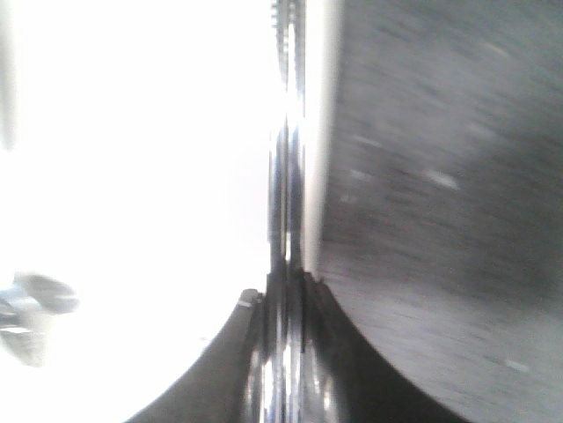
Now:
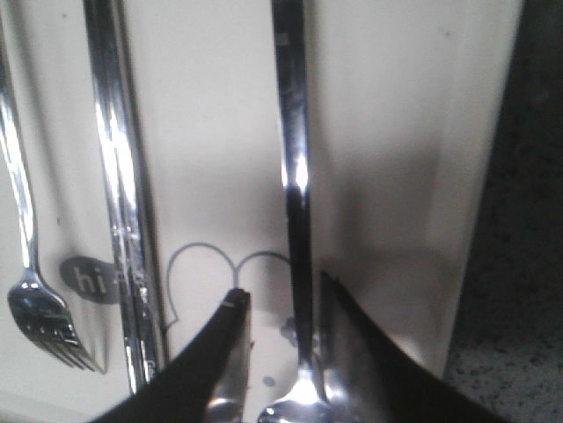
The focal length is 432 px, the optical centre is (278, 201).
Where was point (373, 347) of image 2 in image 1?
on the gripper
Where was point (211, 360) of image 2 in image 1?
on the gripper
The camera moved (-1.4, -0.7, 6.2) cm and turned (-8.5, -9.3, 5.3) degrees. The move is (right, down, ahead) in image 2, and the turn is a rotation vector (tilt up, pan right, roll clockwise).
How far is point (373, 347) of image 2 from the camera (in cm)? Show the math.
Match in image 1: it moves with the camera, so can't triangulate
Depth by eye: about 8.2 cm
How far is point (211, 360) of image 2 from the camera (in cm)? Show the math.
Match in image 1: it moves with the camera, so can't triangulate
Depth by eye: about 7.9 cm
